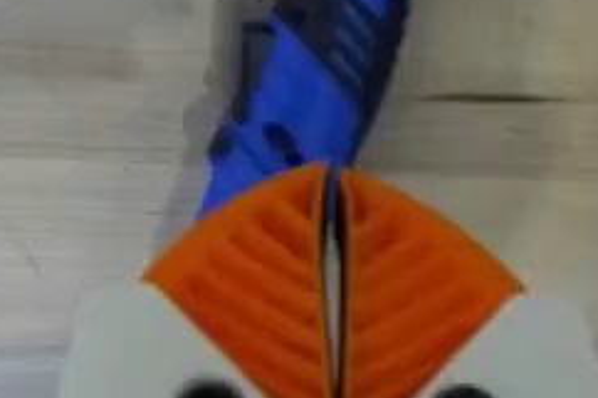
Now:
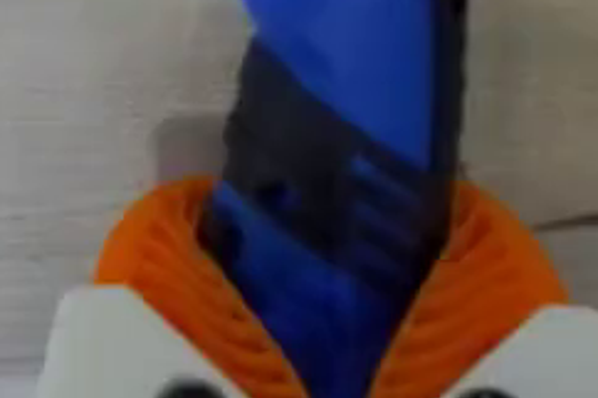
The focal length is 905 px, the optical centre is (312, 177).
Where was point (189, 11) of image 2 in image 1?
out of view
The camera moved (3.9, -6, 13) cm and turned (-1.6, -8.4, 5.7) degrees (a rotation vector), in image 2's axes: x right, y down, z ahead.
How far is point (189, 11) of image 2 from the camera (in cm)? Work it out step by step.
Same point in image 1: out of view, so can't triangulate
Depth ~ 18.9 cm
